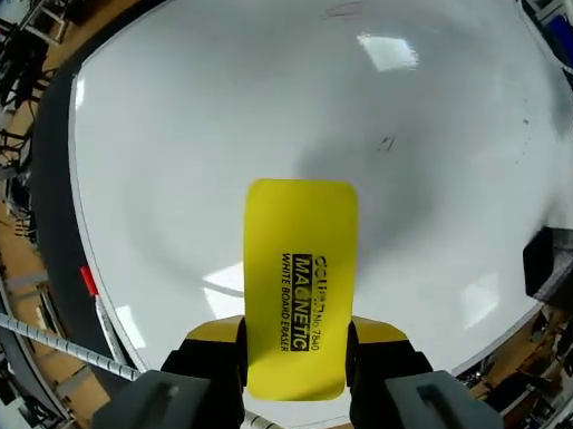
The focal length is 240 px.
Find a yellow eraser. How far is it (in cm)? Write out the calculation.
Location: (299, 223)
Edges: (244, 290), (352, 290)
Apparent size = 352 - 244 = 108 px
True size ≈ 4.4 cm
Distance from the camera = focal length · true size / apparent size = 240 · 4.4 / 108 = 9.8 cm
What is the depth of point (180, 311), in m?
0.191
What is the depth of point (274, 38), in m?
0.179
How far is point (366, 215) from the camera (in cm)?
18.2
